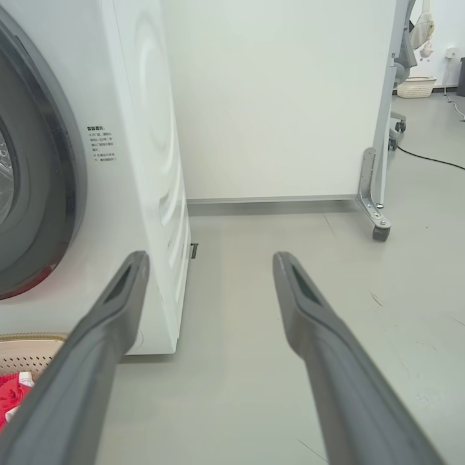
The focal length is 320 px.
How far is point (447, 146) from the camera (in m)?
1.506
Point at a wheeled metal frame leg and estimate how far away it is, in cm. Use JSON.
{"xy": [369, 157], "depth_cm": 94.1}
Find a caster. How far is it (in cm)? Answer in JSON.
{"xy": [380, 233], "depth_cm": 89.8}
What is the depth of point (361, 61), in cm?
81.2
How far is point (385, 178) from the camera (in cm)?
101.0
